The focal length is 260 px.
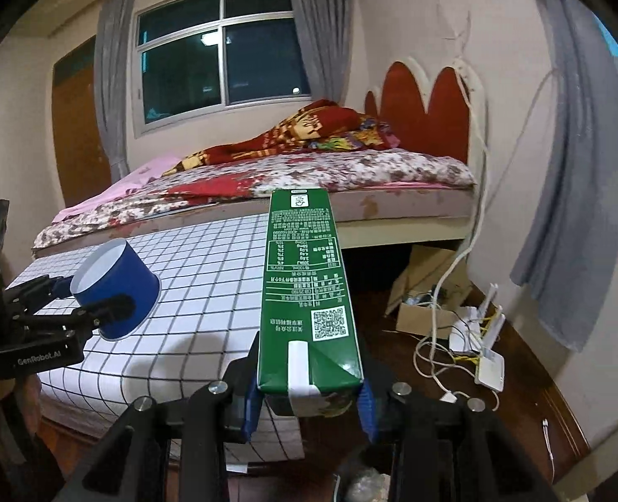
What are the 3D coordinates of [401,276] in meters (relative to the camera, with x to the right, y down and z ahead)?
(0.382, 0.101, 1.014)

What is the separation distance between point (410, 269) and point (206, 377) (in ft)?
3.063

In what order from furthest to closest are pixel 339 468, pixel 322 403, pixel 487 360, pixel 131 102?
pixel 131 102 → pixel 487 360 → pixel 339 468 → pixel 322 403

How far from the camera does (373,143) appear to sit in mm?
1369

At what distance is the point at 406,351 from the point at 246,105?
2110mm

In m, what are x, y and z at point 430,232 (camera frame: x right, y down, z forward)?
(0.447, -0.075, 0.870)

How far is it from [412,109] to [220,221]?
113.0 cm

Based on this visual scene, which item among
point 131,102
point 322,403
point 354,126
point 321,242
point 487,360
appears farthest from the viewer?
point 131,102

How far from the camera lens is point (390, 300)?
940 mm

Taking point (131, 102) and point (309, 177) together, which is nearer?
point (309, 177)

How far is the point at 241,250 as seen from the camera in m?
0.498

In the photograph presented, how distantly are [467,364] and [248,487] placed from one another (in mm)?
732

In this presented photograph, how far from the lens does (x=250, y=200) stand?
0.737 metres

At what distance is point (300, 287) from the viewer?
109 mm

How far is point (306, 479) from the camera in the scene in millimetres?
413

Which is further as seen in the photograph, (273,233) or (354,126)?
(354,126)

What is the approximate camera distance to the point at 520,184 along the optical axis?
23.93 inches

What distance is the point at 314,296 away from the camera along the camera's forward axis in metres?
0.106

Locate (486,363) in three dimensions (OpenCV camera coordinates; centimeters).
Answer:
(55.0, 33.5, 59.3)

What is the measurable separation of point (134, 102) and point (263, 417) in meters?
2.633

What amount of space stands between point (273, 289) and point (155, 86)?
2.594m

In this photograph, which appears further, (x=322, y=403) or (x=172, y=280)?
(x=172, y=280)

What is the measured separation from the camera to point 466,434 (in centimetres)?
4.9
